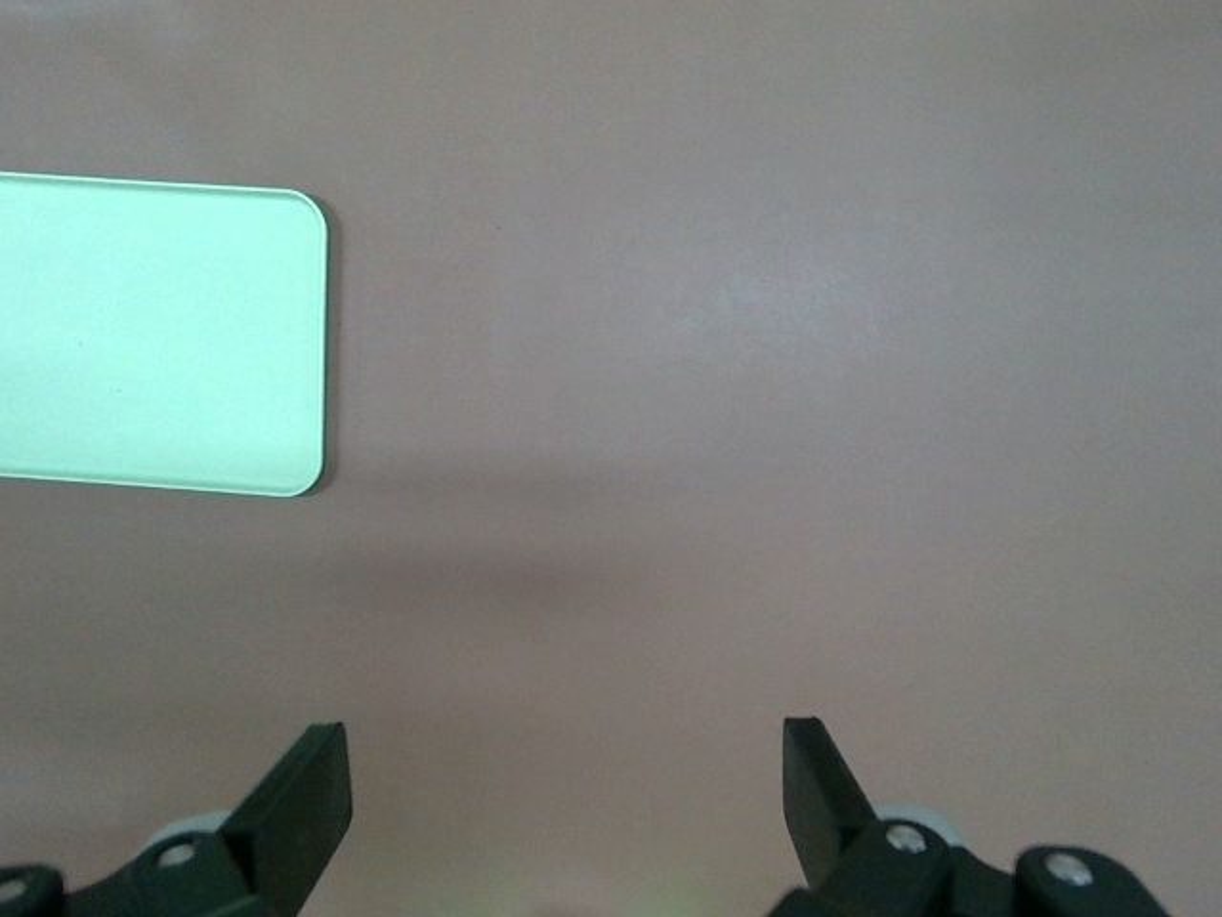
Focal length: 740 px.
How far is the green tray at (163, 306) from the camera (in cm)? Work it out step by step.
Actual size ≈ 26.6 cm
Edge pixels: (151, 486), (170, 184)
Apparent size = √((170 - 151)² + (486 - 184)²) = 303 px
Depth = focal length · actual size / apparent size = 740 · 26.6 / 303 = 65.0 cm
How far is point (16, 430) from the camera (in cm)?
66.2
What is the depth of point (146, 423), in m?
0.659
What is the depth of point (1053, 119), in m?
0.602
